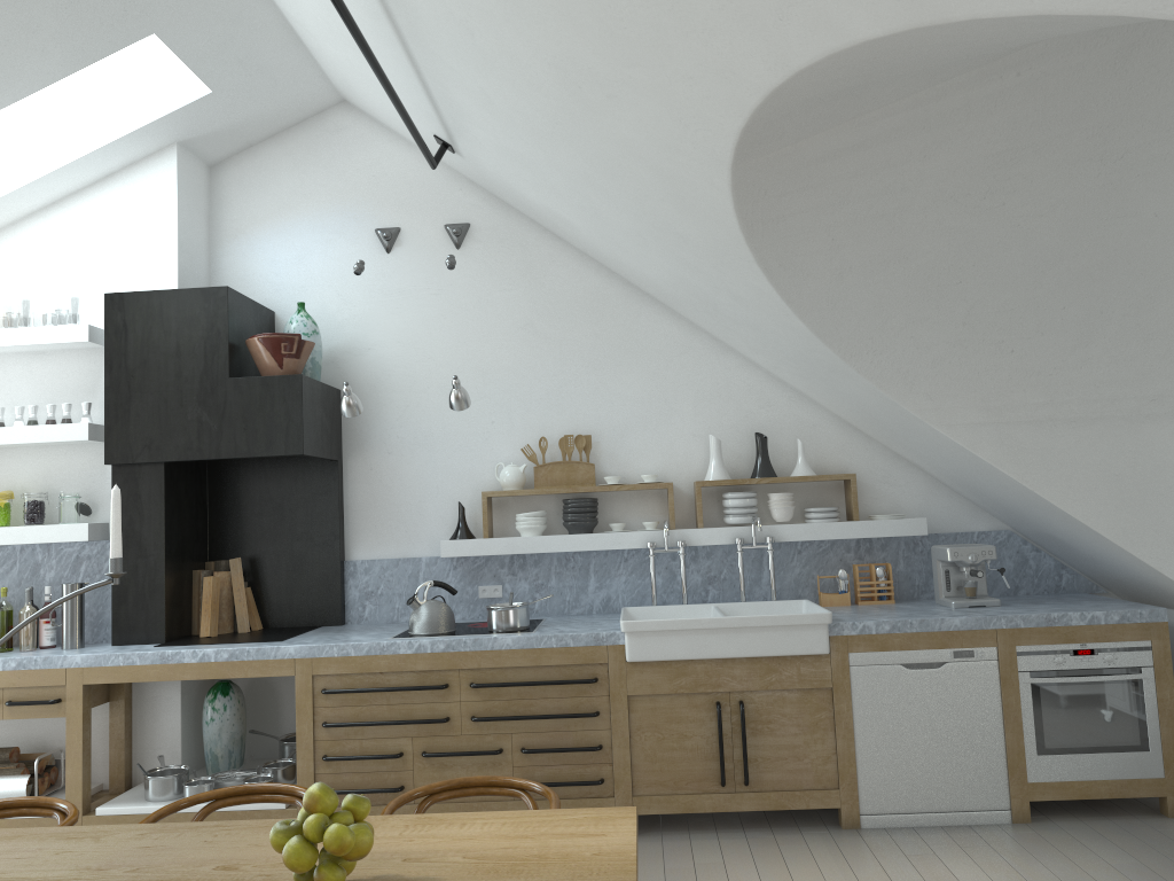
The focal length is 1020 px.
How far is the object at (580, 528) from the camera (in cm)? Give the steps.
Opposite edges: (563, 525), (597, 524)
Physical span ≈ 19.8 cm
Span in pixels = √((597 - 563)² + (525 - 524)²) = 34 px
Depth = focal length × physical span / span in pixels = 1020 × 19.8 / 34 = 594.0 cm
